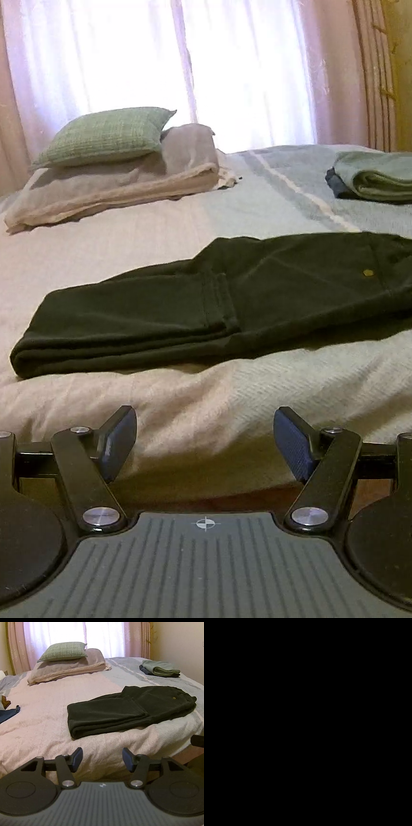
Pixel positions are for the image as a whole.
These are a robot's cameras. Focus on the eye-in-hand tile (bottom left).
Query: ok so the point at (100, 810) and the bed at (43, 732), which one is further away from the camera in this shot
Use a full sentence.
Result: For the point at (100, 810) versus the bed at (43, 732), the deeper object is the bed at (43, 732).
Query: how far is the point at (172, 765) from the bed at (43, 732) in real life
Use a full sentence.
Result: A string stretched from the bed at (43, 732) to the point at (172, 765) would measure 40 cm.
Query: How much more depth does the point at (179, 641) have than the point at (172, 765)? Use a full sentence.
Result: Measured from the camera, the point at (179, 641) sits behind the point at (172, 765) by 114 cm.
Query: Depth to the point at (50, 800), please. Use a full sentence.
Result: From where the picture was taken, the point at (50, 800) is about 4 cm away.
